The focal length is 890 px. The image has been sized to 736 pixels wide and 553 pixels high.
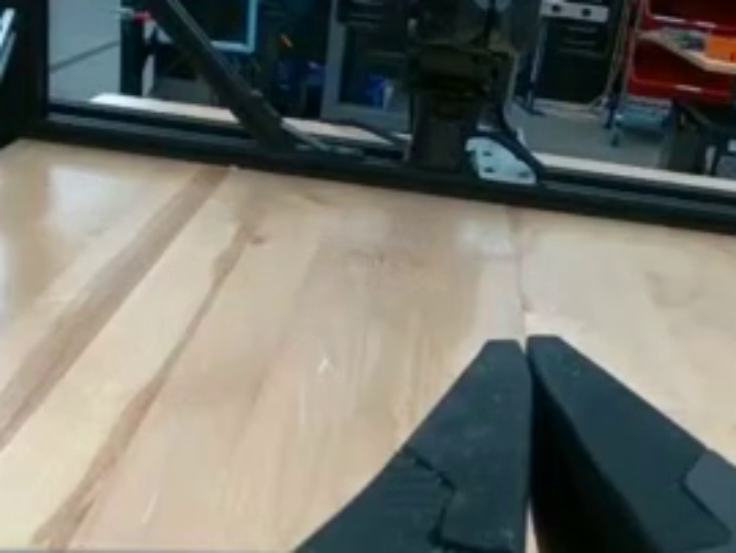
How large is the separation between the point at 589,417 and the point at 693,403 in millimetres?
427

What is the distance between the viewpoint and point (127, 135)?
758 mm

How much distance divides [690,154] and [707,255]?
96.40 inches

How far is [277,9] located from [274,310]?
2.313 m

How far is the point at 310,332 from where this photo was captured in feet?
1.656

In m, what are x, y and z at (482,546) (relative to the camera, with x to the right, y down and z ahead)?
(0.008, 0.018, 0.059)

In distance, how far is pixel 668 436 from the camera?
0.076m

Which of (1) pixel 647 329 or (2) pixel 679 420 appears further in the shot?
(1) pixel 647 329

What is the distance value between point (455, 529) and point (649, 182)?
77.9 centimetres

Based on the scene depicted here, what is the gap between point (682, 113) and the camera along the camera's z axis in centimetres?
305.8

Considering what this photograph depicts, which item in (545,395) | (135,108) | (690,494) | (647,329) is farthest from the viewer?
(135,108)

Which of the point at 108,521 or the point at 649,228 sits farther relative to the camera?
the point at 649,228

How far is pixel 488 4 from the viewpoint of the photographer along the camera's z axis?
0.518 m

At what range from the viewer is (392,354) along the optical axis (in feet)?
1.613

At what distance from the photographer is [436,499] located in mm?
66

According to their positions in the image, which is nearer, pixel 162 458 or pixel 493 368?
pixel 493 368

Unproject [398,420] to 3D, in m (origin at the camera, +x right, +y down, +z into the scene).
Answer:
(0.015, 0.069, 0.433)

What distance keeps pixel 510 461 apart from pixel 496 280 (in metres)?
0.530

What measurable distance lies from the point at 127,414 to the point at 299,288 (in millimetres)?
165

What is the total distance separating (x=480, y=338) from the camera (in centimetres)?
51.9

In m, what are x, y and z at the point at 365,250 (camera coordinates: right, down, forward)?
(-0.001, -0.019, 0.623)

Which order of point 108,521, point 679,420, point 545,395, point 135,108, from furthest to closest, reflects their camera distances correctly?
1. point 135,108
2. point 679,420
3. point 108,521
4. point 545,395

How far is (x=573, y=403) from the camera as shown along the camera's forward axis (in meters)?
0.084
